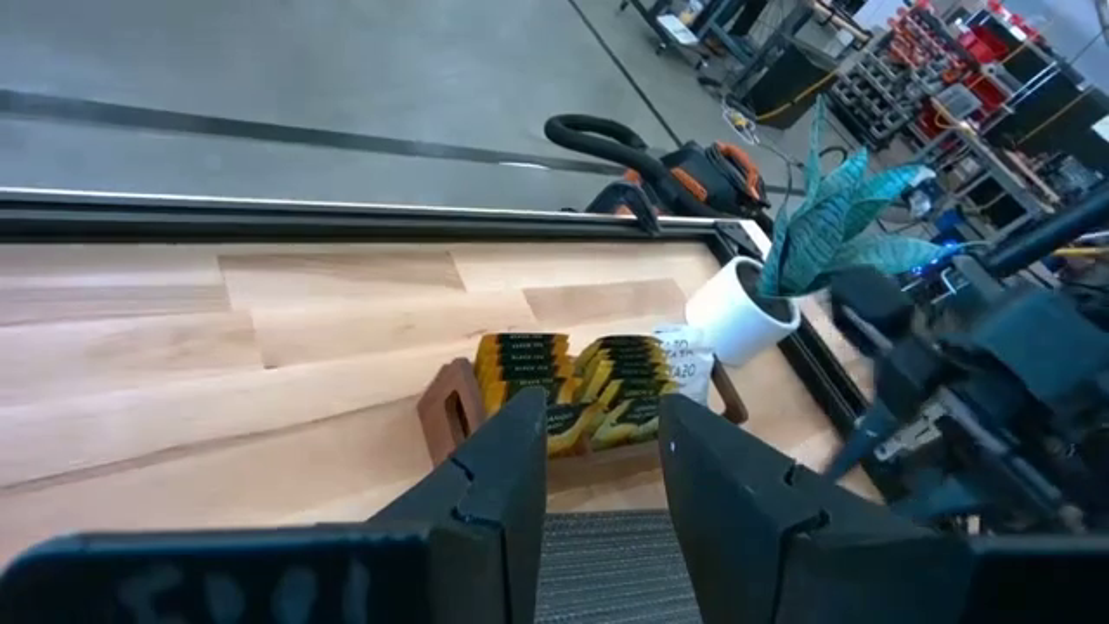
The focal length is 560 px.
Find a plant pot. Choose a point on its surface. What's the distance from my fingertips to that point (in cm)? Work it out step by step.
Where the fingertips would meet: pixel (611, 415), depth ≈ 11.0 cm
Plant pot: pixel (745, 319), depth ≈ 56.0 cm
Forward = object depth - fingertip depth = 56.0 - 11.0 = 45.0 cm
Right of the fingertips ≈ 17.6 cm
Down from the fingertips ≈ -1.7 cm
Distance = √(forward² + right² + down²) = √(45.0² + 17.6² + (-1.7)²) = 48.3 cm
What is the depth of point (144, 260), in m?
0.332
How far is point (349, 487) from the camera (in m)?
0.317
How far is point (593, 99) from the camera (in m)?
3.137
